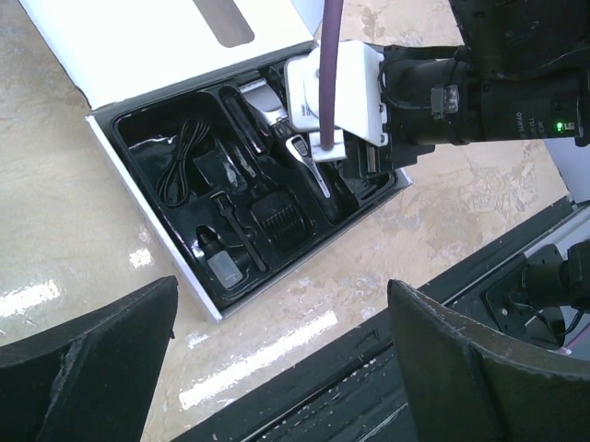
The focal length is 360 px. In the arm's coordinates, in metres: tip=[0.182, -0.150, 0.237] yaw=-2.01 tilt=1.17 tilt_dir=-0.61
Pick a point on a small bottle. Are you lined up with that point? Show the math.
Small bottle: pixel (219, 261)
Where the gripper would land, going straight down: (211, 307)
Offset right in the picture ≈ 0.007 m
Offset up in the picture ≈ 0.040 m
Picture right, in the arm's axes = (cos(yaw), sin(yaw)) = (cos(-2.01), sin(-2.01)) = (-0.425, -0.905)
Picture up, in the arm's axes = (-sin(yaw), cos(yaw)) = (0.905, -0.425)
Move = offset right * picture right + offset up * picture up = 0.007 * (-0.425, -0.905) + 0.040 * (0.905, -0.425) = (0.033, -0.023) m
Goal = tip + move = (0.182, -0.150) + (0.033, -0.023) = (0.215, -0.173) m
Distance to move = sqrt(0.033^2 + (-0.023)^2) = 0.040 m
Lined up (within 0.02 m)? 0.040 >= 0.02, so no
